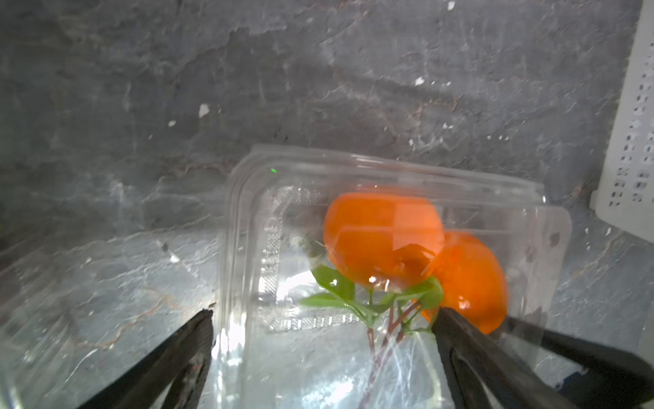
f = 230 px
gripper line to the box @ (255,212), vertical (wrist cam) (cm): 1.8 up
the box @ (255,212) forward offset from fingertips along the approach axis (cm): 5.6
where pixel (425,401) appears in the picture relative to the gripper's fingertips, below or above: below
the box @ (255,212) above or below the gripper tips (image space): above
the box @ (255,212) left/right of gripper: left
